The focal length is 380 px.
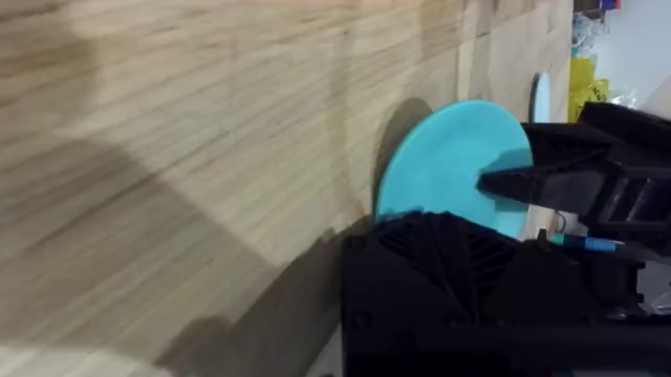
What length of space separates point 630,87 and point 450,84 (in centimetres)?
264.3

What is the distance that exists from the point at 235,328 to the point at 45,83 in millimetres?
84

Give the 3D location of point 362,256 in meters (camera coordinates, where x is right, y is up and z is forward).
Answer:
(0.012, -0.025, 0.152)

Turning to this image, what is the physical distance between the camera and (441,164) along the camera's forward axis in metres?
0.198

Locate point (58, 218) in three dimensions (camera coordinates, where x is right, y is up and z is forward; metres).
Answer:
(-0.058, -0.005, 0.080)

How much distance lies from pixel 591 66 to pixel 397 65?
2.356 meters

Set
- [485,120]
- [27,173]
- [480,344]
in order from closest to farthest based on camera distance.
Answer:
1. [27,173]
2. [480,344]
3. [485,120]

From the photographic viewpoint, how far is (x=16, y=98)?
0.073m

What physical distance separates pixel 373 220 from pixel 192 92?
105 millimetres

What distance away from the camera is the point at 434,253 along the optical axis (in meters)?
0.164

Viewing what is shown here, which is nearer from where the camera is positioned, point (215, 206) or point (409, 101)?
point (215, 206)

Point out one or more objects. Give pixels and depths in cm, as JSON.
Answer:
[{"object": "cyan plate", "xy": [451, 157], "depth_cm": 19.9}]

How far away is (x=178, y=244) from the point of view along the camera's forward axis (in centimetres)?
10.4

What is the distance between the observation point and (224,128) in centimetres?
11.3

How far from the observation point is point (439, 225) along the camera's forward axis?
176 mm

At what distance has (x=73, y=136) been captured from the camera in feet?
0.267

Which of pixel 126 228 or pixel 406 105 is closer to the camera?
pixel 126 228

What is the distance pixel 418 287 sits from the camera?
140 millimetres
